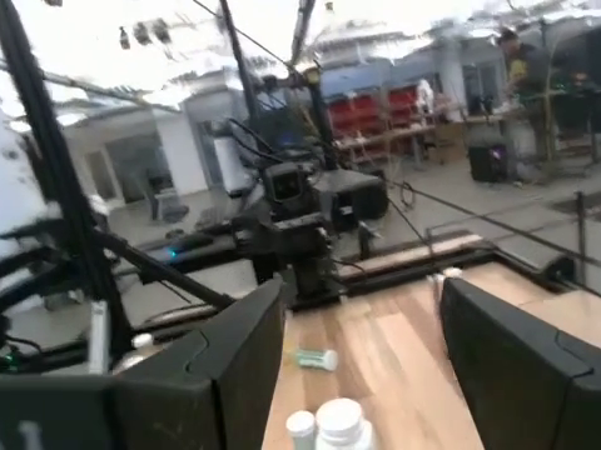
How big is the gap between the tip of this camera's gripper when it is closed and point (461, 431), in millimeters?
371

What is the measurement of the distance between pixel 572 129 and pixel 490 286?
3643 millimetres

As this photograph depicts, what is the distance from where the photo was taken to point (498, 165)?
356.0 cm

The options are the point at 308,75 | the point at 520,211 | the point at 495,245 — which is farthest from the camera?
the point at 520,211

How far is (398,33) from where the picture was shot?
140.84 inches

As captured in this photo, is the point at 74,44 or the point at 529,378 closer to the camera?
the point at 529,378

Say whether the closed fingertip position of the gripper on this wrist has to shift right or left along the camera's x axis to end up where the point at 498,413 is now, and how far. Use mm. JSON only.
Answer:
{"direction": "right", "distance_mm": 20}

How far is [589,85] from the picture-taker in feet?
11.157

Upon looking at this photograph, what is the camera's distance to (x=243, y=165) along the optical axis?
4.280 ft

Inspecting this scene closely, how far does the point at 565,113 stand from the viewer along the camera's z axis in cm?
342.6

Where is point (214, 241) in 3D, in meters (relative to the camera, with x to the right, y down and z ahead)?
(-0.209, 0.042, 1.018)

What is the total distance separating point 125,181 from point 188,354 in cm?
398.9

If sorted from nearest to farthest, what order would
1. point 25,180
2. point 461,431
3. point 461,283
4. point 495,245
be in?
point 461,283 < point 461,431 < point 495,245 < point 25,180

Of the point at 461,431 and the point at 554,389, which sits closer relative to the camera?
the point at 554,389

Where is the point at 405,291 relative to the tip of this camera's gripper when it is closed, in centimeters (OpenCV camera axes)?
(16.9, 10.0, 60.5)

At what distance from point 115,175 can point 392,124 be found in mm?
2537

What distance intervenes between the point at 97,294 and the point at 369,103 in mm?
3402

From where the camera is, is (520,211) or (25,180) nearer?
(25,180)

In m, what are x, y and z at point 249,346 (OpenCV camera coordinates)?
(-0.009, 0.023, 0.077)

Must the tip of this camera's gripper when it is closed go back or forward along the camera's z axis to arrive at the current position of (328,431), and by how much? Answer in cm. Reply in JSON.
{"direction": "forward", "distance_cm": 22.2}

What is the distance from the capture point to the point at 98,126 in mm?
3610

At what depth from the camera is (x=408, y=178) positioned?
3.853 m

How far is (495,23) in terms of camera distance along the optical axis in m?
3.539

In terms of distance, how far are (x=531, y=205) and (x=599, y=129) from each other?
1.120 meters

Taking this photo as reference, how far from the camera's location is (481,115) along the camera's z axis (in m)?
3.747

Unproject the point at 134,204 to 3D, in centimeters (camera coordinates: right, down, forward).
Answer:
(-143.7, -18.0, 363.8)

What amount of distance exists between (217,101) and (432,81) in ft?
6.493
